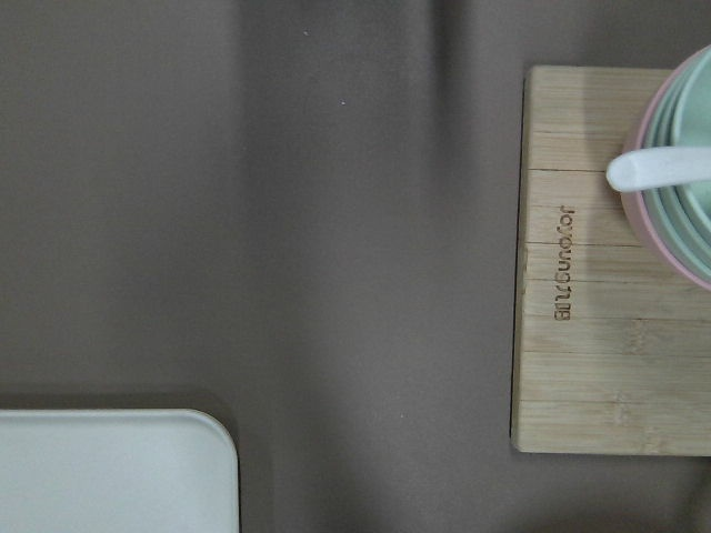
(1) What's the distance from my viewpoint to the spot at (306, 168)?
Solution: About 32.8cm.
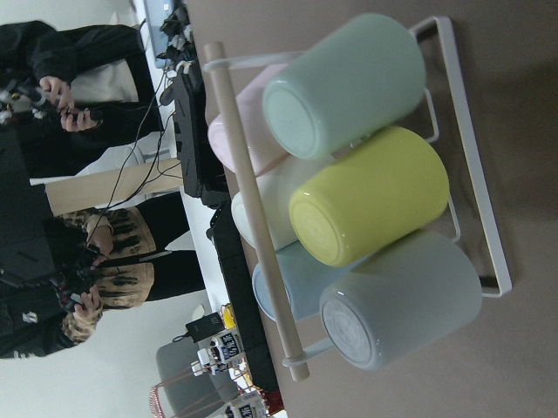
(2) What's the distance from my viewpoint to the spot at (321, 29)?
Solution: About 40.9cm.
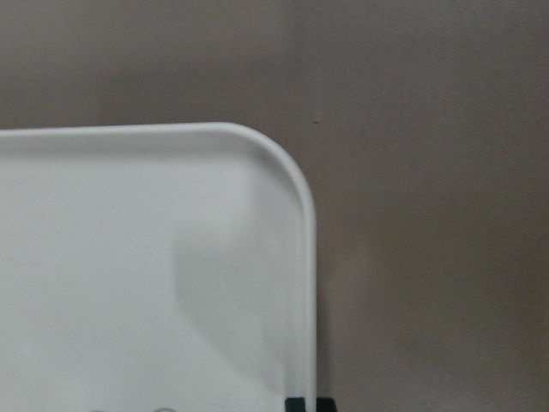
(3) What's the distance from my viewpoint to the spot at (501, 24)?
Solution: About 20.4cm.
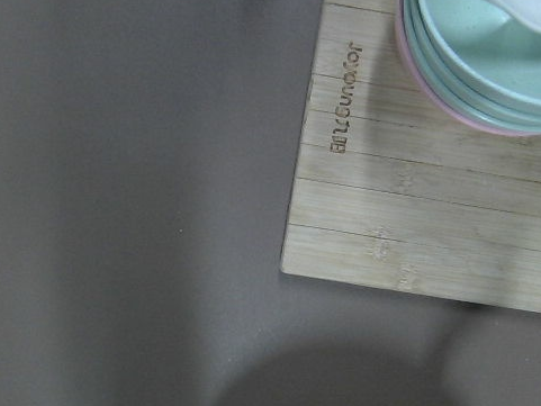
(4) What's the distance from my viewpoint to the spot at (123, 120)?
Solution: About 35.0cm.
